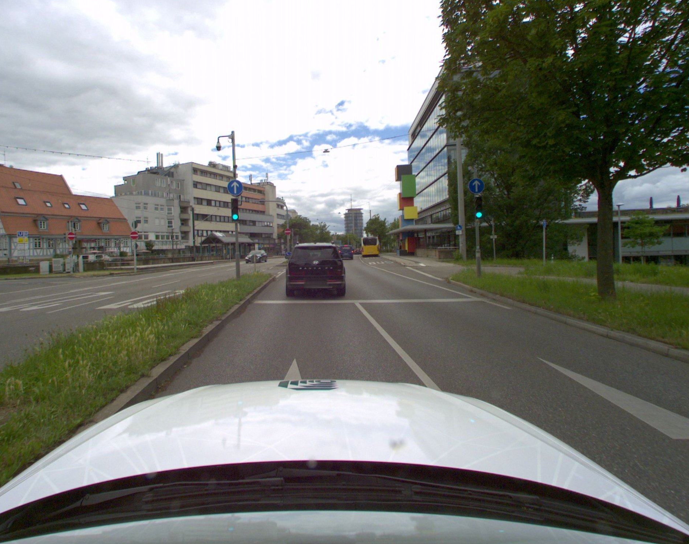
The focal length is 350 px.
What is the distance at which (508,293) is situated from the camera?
1037 centimetres

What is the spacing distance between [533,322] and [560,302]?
143 cm

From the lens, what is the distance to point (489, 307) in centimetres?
919

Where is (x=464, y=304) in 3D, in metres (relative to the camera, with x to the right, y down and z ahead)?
(3.02, 0.80, 9.70)

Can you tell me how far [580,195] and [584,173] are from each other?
83.2 feet

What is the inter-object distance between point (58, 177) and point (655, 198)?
311 feet

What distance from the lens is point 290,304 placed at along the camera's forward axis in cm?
955

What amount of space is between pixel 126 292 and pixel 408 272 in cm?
1492

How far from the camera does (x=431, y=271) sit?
2211 centimetres

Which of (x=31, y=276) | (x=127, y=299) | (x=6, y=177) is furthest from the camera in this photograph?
(x=6, y=177)

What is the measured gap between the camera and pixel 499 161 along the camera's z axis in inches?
422

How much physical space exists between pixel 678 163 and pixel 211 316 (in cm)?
1002

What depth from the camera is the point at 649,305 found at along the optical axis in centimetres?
724

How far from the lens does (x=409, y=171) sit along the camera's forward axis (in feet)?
157

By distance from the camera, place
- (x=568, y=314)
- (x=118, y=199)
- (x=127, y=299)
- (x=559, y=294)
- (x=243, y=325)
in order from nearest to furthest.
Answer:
(x=243, y=325) → (x=568, y=314) → (x=559, y=294) → (x=127, y=299) → (x=118, y=199)

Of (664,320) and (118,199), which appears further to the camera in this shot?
(118,199)

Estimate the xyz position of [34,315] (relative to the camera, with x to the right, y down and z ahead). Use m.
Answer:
(-7.60, 1.08, 7.91)

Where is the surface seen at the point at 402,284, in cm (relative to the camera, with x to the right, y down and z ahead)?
(228, 46, 1496)

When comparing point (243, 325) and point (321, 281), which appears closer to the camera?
point (243, 325)

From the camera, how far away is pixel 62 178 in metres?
61.7

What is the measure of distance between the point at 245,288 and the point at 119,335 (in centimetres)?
623

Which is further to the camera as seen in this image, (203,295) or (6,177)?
(6,177)

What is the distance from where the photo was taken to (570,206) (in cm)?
3156
